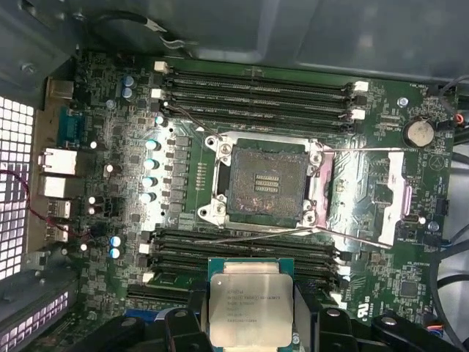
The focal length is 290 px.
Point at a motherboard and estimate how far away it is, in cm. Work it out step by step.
Pixel: (204, 157)
Edge pixels: (49, 200), (443, 226)
Size in the image = sqrt((443 - 49)**2 + (226 - 200)**2) = 395 px
Real size ~ 30.6 cm
Distance from the camera = focal length * real size / size in the image = 290 * 30.6 / 395 = 22.5 cm
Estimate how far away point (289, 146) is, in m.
0.23
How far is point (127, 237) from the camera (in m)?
0.23
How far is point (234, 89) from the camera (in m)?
0.23
